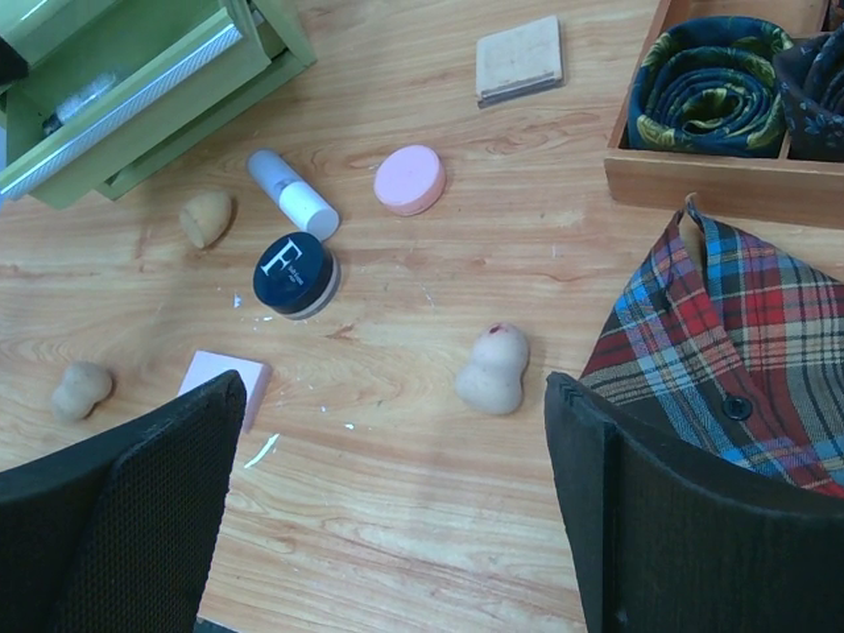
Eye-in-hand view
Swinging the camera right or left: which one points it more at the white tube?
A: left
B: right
A
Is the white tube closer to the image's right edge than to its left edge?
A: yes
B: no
B
